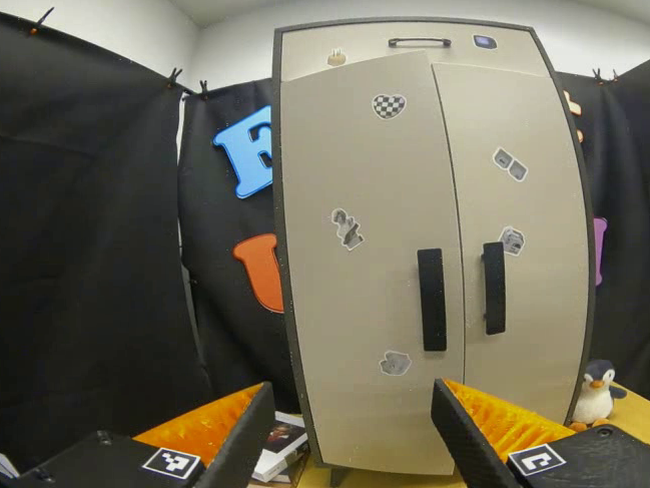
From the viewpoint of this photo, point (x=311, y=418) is 46 cm away.
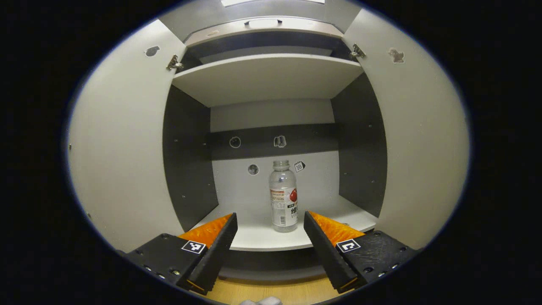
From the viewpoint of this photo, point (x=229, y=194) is 46 cm away.
